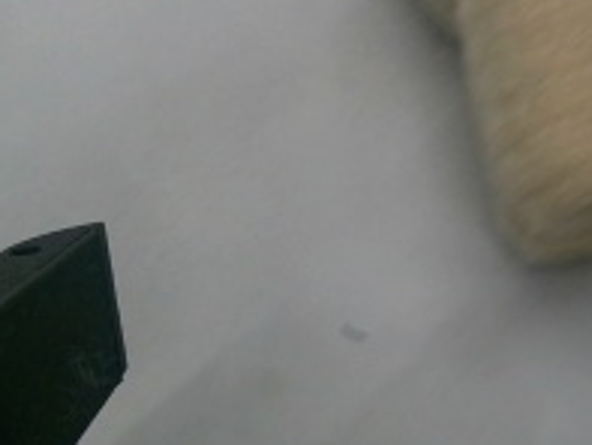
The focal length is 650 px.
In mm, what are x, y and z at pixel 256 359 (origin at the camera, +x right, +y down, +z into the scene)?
(-7, 26, 127)

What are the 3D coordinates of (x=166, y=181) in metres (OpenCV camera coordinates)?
(-0.027, -0.008, 0.146)

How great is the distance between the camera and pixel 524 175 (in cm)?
11.1

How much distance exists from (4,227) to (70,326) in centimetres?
7.3

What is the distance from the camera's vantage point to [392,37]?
0.16 meters

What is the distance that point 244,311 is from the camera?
131mm

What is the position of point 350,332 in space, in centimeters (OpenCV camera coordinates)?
(1.1, 2.2, 12.8)

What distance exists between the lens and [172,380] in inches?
4.97

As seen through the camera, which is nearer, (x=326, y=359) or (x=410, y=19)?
(x=326, y=359)

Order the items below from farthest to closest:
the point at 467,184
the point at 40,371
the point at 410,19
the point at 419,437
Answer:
the point at 410,19, the point at 467,184, the point at 419,437, the point at 40,371

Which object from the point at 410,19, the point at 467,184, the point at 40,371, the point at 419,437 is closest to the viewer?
the point at 40,371

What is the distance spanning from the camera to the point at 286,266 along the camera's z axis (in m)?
0.14

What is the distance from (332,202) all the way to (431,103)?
35mm

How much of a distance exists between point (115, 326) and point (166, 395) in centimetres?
4.2

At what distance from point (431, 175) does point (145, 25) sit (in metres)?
0.08

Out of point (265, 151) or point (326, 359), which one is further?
point (265, 151)

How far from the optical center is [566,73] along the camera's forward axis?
111mm

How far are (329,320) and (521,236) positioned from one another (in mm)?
41

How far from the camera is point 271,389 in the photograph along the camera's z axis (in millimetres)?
124

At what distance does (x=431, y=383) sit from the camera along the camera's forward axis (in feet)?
0.40

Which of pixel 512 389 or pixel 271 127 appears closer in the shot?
pixel 512 389

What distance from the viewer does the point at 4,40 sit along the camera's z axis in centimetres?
16.5

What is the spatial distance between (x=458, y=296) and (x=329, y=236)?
30 millimetres
